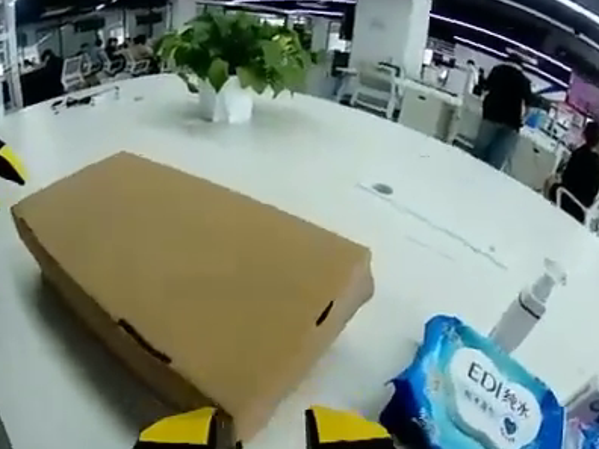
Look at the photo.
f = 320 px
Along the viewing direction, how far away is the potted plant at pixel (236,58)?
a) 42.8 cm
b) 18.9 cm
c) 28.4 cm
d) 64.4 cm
d

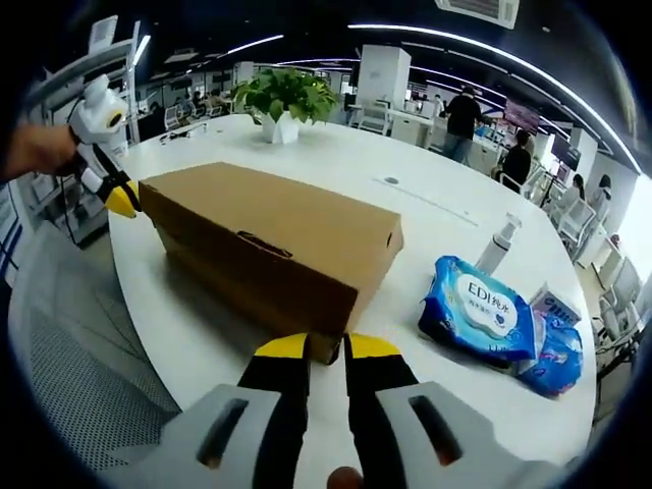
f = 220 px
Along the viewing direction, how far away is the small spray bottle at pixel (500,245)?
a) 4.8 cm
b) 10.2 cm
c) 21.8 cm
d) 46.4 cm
c

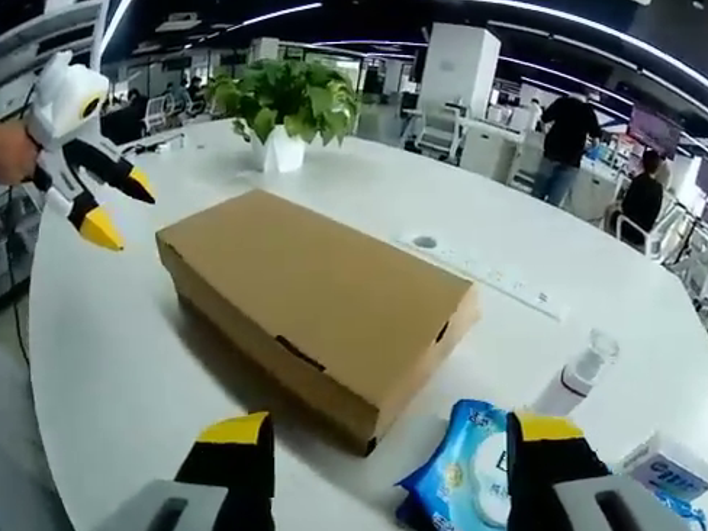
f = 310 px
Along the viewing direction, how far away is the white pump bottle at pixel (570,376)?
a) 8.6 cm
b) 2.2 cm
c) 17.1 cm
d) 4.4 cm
c

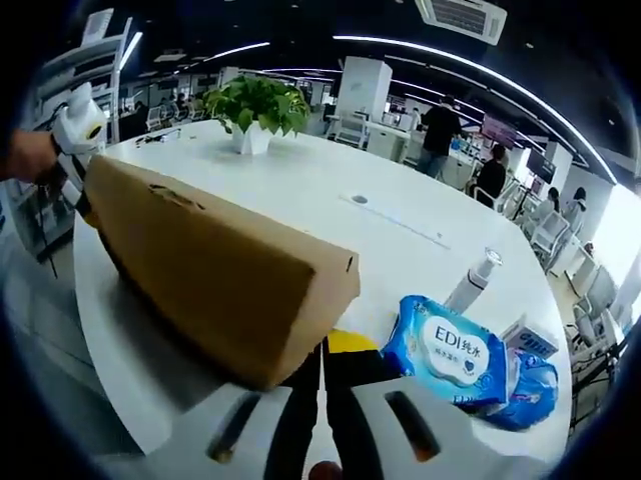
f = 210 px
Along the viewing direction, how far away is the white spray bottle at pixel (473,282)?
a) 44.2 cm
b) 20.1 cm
b

